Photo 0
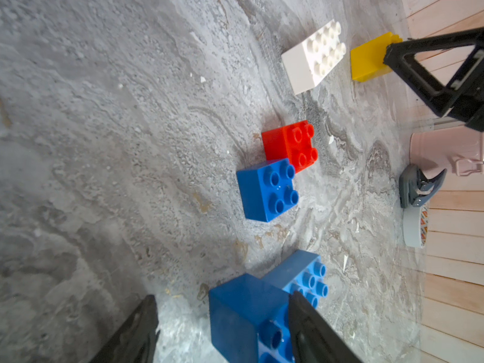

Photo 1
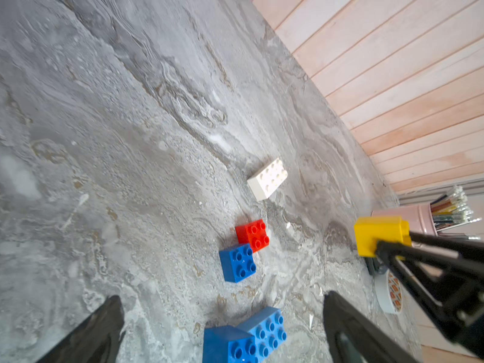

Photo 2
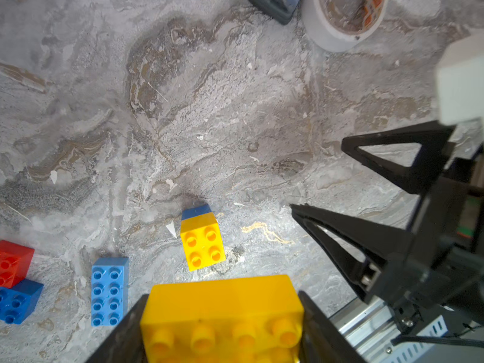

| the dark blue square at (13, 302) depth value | 17.5 centimeters |
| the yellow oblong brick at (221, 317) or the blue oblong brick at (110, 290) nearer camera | The yellow oblong brick |
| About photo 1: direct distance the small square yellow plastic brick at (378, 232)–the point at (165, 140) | 22.9 centimeters |
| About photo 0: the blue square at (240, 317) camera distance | 9.7 centimeters |
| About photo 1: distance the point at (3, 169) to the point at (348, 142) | 63.9 centimeters |
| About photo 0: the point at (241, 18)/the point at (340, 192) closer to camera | The point at (241, 18) |
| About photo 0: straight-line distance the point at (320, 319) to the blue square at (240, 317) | 3.9 centimeters |
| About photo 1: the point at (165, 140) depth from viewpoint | 21.1 centimeters |
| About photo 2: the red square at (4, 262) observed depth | 17.2 centimeters |
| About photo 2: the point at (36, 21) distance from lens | 17.7 centimeters |
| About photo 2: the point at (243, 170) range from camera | 24.4 centimeters |
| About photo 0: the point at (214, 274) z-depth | 11.9 centimeters |
